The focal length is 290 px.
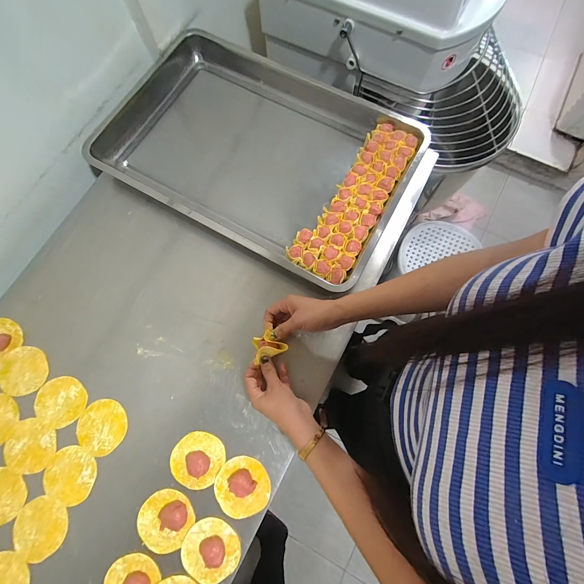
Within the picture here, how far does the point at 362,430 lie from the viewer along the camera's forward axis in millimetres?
1146

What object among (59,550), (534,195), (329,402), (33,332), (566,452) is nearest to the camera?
(566,452)

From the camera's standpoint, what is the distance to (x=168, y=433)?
18.72 inches

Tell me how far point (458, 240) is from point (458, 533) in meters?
0.918

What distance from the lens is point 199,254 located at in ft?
1.837

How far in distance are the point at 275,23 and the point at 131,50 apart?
0.364 m

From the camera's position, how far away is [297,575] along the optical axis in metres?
1.051

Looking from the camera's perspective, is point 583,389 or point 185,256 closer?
point 583,389

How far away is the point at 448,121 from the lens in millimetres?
719

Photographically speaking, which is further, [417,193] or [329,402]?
[329,402]

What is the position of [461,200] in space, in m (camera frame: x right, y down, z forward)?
(0.817, -0.441, 1.387)

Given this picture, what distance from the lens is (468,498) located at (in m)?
0.161

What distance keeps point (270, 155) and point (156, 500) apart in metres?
0.669

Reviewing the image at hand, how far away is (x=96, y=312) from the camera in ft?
1.758

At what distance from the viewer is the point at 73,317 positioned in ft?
1.750

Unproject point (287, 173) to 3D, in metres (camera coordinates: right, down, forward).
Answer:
(-0.009, -0.258, 0.624)

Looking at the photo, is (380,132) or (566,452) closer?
(566,452)

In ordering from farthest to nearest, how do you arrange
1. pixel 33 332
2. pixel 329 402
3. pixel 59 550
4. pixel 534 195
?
pixel 534 195 > pixel 329 402 > pixel 33 332 > pixel 59 550

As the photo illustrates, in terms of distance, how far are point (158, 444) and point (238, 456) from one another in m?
0.136

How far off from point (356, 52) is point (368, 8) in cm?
9.1

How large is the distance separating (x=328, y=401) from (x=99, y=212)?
1.030 meters

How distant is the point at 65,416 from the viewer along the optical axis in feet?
1.579

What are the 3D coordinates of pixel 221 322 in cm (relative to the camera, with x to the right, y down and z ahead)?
(-12.8, 5.6, 51.7)
